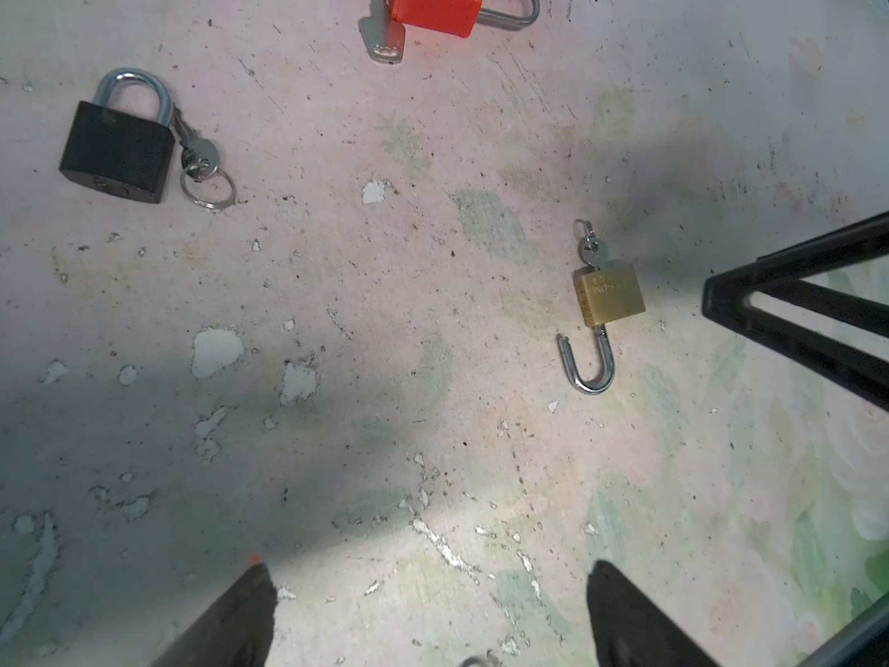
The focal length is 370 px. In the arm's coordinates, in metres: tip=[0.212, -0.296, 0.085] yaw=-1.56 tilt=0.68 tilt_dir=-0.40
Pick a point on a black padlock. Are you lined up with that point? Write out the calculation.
Black padlock: at (115, 152)
Going straight down, the gripper lands at: (369, 513)
Gap right in the image ≈ -0.104 m
Gap up in the image ≈ 0.135 m
Image right, in the arm's axes = (cos(yaw), sin(yaw)) = (cos(-1.56), sin(-1.56)) = (0.011, -1.000)
Image up, in the arm's axes = (-sin(yaw), cos(yaw)) = (1.000, 0.011)
Move = gap right × image right + gap up × image up = -0.104 × (0.011, -1.000) + 0.135 × (1.000, 0.011) = (0.134, 0.105) m
New position = tip + move = (0.212, -0.296) + (0.134, 0.105) = (0.346, -0.191) m
Distance to move = √(0.134² + 0.105²) = 0.170 m
Lined up (within 0.02 m)? 0.170 ≥ 0.02, so no
